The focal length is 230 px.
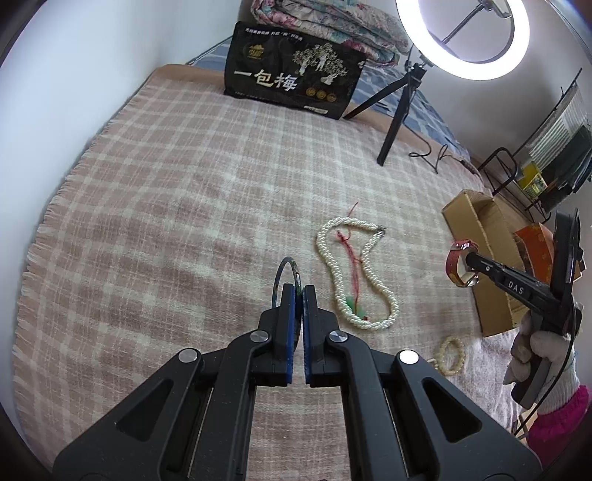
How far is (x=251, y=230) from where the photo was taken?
0.232 m

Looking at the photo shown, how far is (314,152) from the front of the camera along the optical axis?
0.326m

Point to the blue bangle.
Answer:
(279, 271)

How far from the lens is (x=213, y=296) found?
0.188m

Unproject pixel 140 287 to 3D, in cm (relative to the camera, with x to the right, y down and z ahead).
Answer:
(-14.3, 4.9, 16.8)

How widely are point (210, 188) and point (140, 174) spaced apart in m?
0.095

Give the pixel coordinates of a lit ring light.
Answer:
[462, 37]

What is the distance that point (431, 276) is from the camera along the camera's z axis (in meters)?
0.277

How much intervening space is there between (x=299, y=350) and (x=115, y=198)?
25.3cm

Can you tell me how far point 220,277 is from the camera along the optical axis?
19.8cm

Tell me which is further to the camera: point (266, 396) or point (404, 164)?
point (404, 164)

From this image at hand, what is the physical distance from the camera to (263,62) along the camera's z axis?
30.5 cm

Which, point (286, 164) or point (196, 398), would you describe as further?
point (286, 164)

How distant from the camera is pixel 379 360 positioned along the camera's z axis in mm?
64

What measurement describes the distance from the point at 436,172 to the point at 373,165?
202 millimetres

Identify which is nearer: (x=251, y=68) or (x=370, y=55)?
(x=251, y=68)

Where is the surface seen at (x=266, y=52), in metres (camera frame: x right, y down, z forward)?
(-0.050, -0.303, 0.292)

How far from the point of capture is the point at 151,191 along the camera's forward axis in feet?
0.700

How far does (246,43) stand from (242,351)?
41.6 cm

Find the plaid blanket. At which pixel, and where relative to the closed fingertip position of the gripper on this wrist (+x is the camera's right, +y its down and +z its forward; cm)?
(185,192), offset (-12.2, -8.0, 9.7)
